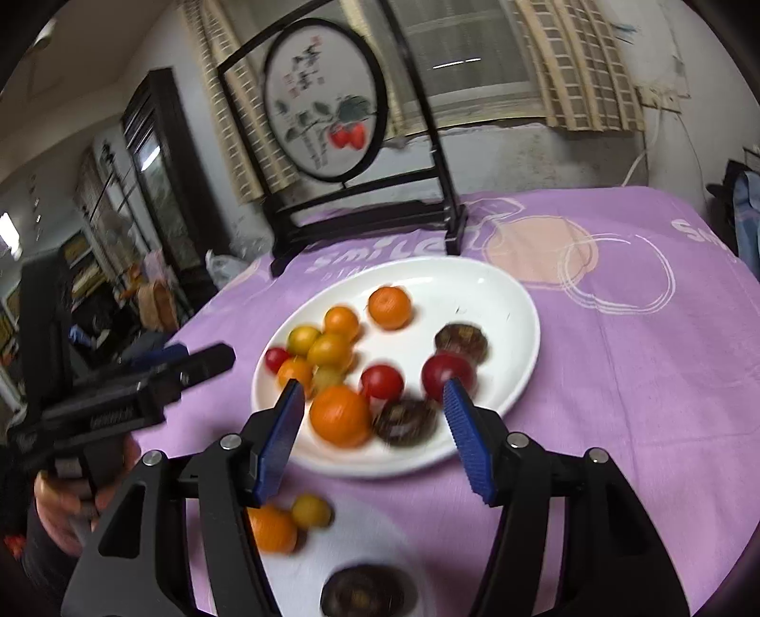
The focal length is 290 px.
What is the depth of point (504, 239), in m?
0.36
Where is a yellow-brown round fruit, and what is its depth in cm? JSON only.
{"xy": [309, 510], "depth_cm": 14.8}
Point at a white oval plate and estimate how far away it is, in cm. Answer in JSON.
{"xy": [447, 290], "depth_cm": 30.5}
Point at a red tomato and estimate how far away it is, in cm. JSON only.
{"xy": [441, 367], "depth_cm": 18.2}
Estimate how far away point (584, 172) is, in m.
0.73
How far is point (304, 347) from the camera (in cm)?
26.6
